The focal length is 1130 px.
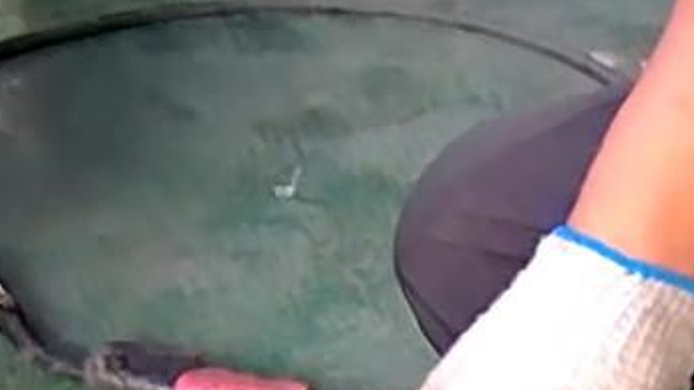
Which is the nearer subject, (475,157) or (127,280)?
(475,157)

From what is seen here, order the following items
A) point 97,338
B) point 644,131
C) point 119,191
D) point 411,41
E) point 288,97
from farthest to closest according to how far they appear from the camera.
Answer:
point 411,41
point 288,97
point 119,191
point 97,338
point 644,131

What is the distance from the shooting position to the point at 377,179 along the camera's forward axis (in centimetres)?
109.6

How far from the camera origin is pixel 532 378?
1.242 ft

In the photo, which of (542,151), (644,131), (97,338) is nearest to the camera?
(644,131)

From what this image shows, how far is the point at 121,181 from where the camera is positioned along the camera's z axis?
1079 mm

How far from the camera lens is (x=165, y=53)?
128.0 centimetres

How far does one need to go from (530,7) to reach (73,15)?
1.888ft

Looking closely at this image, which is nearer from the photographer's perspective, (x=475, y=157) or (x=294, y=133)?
(x=475, y=157)

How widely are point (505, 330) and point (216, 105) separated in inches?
32.91

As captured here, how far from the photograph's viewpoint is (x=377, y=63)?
4.273ft

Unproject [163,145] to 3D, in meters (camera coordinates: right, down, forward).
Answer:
(-0.181, -0.049, 1.128)

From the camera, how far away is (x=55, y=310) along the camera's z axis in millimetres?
917

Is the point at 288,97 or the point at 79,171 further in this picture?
the point at 288,97

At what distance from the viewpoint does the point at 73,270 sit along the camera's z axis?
3.206 ft

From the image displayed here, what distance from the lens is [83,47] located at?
4.315 feet

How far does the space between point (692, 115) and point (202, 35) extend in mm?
985

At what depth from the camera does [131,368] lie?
81.9cm

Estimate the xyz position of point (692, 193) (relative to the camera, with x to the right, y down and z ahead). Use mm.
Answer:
(123, 0, 394)

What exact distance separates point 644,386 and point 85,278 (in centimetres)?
67.6

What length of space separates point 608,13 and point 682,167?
42.06 inches

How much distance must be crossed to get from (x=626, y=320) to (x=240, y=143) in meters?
0.780

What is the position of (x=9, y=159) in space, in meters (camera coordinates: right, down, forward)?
(-0.328, -0.034, 1.115)
